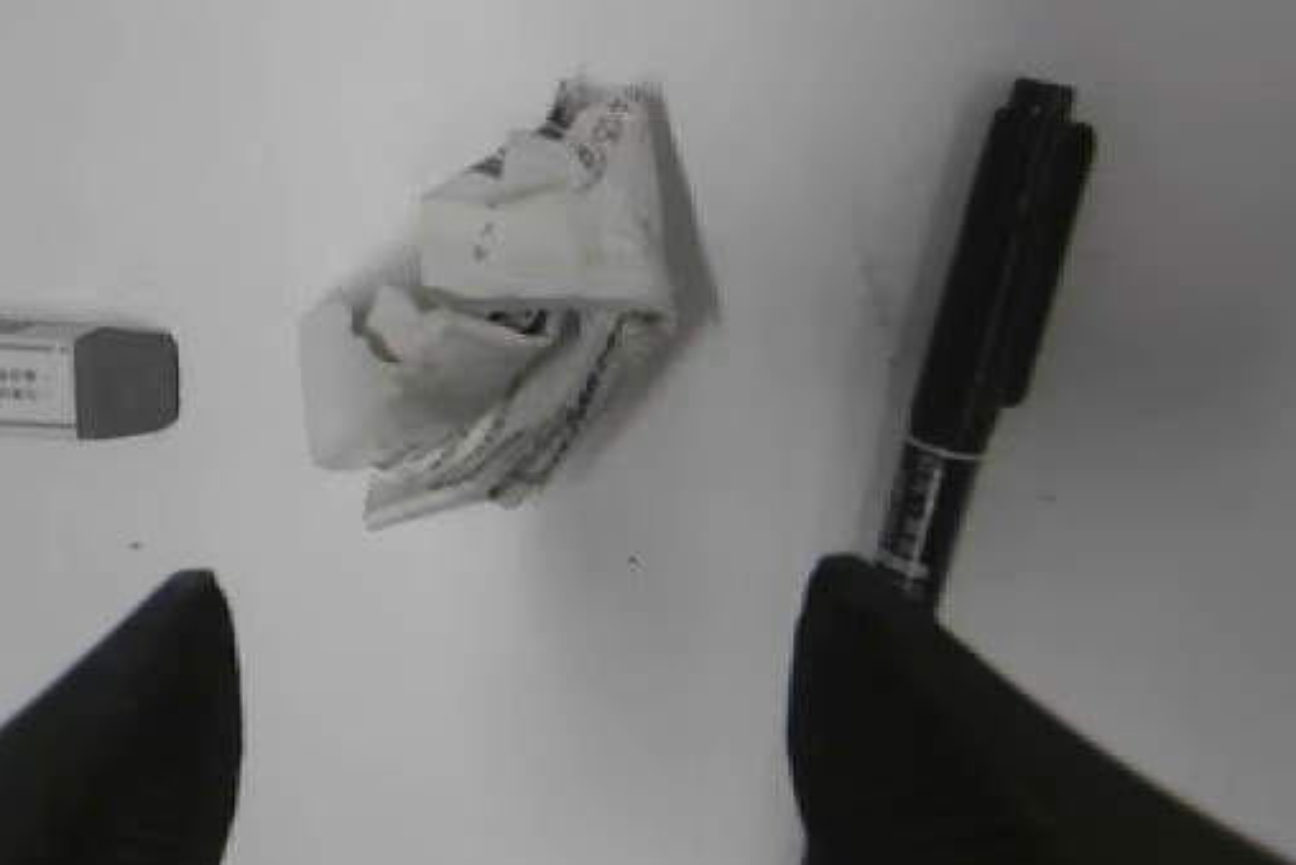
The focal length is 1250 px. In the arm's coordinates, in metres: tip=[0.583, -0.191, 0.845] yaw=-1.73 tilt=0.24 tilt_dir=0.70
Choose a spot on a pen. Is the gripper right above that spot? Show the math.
Pen: pixel (1039, 154)
Going straight down, the gripper lands at: (594, 447)
Gap right in the image ≈ 0.057 m
Gap up in the image ≈ 0.045 m
Image right, in the arm's axes = (cos(yaw), sin(yaw)) = (cos(-1.73), sin(-1.73)) = (-0.159, -0.987)
Image up, in the arm's axes = (-sin(yaw), cos(yaw)) = (0.987, -0.159)
Move = gap right × image right + gap up × image up = 0.057 × (-0.159, -0.987) + 0.045 × (0.987, -0.159) = (0.035, -0.063) m
New position = tip + move = (0.583, -0.191) + (0.035, -0.063) = (0.618, -0.254) m
Distance to move = √(0.035² + (-0.063)²) = 0.072 m
Lined up (within 0.02 m)? 0.072 ≥ 0.02, so no
